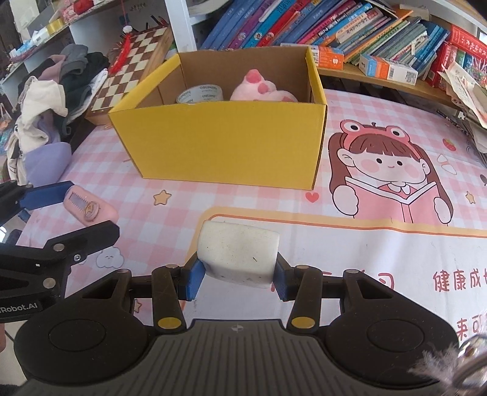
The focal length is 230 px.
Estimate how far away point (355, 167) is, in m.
0.283
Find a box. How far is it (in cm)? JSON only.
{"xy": [252, 142], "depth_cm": 22.5}
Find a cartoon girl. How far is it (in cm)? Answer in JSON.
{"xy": [383, 175], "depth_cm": 26.9}
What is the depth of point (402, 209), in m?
0.232
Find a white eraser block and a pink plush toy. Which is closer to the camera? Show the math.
White eraser block: pixel (236, 253), depth: about 12.2 cm
Pink plush toy: pixel (254, 88), depth: about 29.9 cm
Compare the depths: 12.2 < 29.9
Answer: white eraser block
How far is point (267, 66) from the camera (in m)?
0.336
